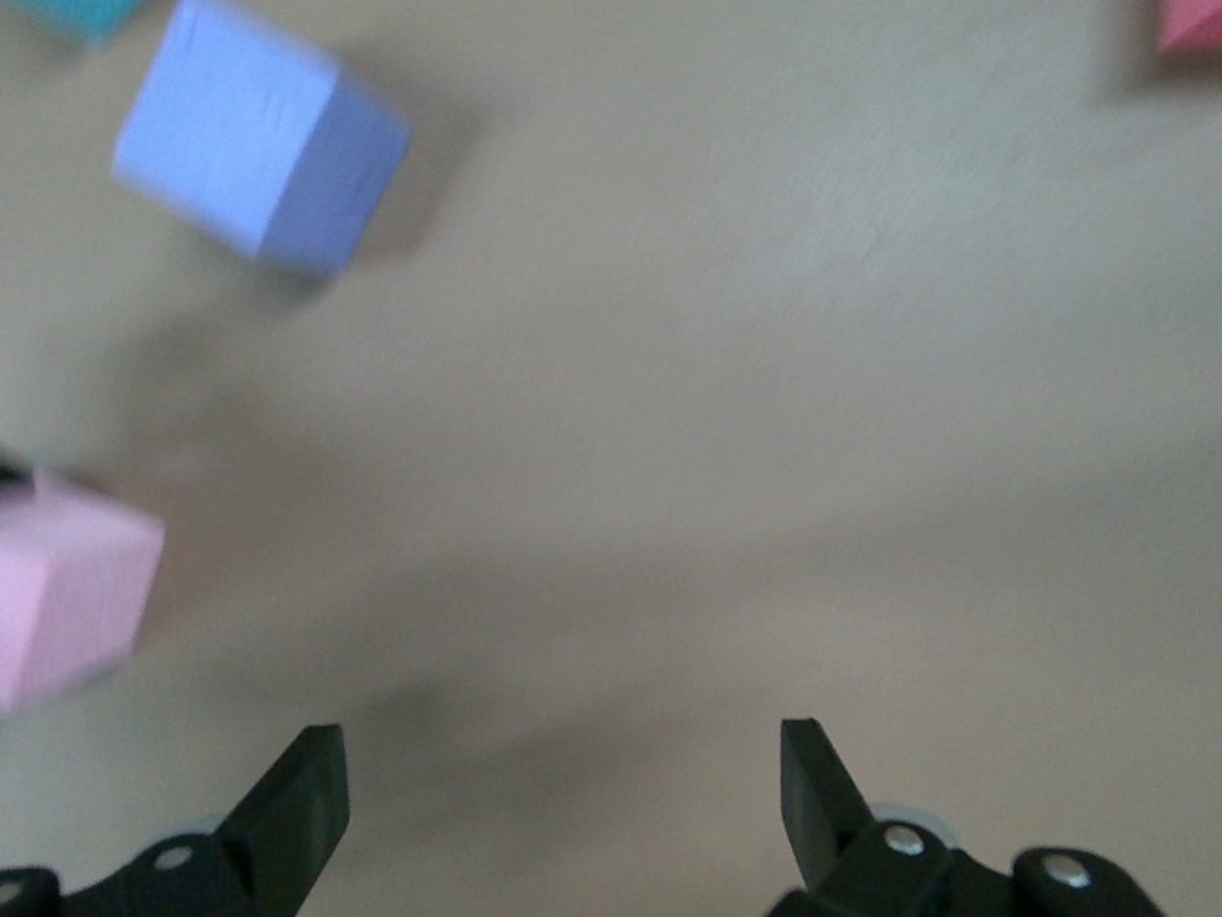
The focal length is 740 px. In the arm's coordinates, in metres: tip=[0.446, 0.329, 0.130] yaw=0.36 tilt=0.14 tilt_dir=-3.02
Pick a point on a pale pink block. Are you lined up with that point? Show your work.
Pale pink block: pixel (79, 553)
Going straight down, the gripper lands at: (632, 583)
Offset right in the image ≈ -0.199 m
Offset up in the image ≈ 0.019 m
Image right, in the arm's axes = (cos(yaw), sin(yaw)) = (cos(0.36), sin(0.36)) = (0.936, 0.352)
Image up, in the arm's axes = (-sin(yaw), cos(yaw)) = (-0.352, 0.936)
Move = offset right · image right + offset up · image up = -0.199 · (0.936, 0.352) + 0.019 · (-0.352, 0.936) = (-0.193, -0.052) m
Target = tip + move = (0.446, 0.329) + (-0.193, -0.052) = (0.253, 0.277) m
Length of the move = √((-0.193)² + (-0.052)²) = 0.200 m
Lined up (within 0.02 m)? 0.200 ≥ 0.02, so no
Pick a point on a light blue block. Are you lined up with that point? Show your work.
Light blue block: pixel (252, 134)
Going straight down, the gripper lands at: (632, 583)
Offset right in the image ≈ -0.113 m
Offset up in the image ≈ 0.159 m
Image right, in the arm's axes = (cos(yaw), sin(yaw)) = (cos(0.36), sin(0.36)) = (0.936, 0.352)
Image up, in the arm's axes = (-sin(yaw), cos(yaw)) = (-0.352, 0.936)
Move = offset right · image right + offset up · image up = -0.113 · (0.936, 0.352) + 0.159 · (-0.352, 0.936) = (-0.162, 0.109) m
Target = tip + move = (0.446, 0.329) + (-0.162, 0.109) = (0.284, 0.438) m
Length of the move = √((-0.162)² + 0.109²) = 0.195 m
Lined up (within 0.02 m)? 0.195 ≥ 0.02, so no
